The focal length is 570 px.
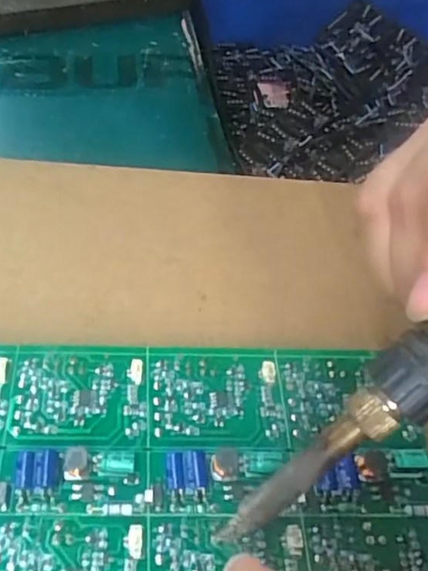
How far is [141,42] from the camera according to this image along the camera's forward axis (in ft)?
1.083

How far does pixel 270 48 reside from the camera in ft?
3.270

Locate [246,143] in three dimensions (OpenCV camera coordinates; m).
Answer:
(0.047, -0.208, 0.825)

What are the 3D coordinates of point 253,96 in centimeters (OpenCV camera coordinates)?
(6.4, -30.1, 88.8)

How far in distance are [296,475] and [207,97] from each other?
0.707ft

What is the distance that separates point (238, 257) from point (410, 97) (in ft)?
2.665

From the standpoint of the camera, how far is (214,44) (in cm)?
96.3

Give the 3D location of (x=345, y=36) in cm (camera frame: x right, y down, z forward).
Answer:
(23.5, -44.3, 99.5)

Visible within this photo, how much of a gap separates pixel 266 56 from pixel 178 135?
0.775m

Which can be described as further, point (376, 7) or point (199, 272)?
point (376, 7)

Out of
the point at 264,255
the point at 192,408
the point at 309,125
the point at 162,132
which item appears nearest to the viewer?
the point at 192,408

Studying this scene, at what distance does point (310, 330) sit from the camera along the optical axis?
0.237 metres

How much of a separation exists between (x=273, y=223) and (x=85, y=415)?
0.410 feet

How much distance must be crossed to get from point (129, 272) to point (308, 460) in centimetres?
10.7

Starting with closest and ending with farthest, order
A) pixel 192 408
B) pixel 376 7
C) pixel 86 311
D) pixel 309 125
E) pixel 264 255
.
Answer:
pixel 192 408 → pixel 86 311 → pixel 264 255 → pixel 309 125 → pixel 376 7

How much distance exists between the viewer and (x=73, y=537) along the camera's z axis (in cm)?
17.1

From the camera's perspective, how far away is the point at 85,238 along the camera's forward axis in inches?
9.67

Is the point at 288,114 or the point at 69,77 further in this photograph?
the point at 288,114

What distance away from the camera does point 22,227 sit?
24.3 centimetres

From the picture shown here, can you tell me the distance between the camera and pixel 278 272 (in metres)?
0.250

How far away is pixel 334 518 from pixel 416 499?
27mm

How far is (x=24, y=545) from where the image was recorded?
168mm

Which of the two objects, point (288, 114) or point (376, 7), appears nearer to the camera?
point (288, 114)
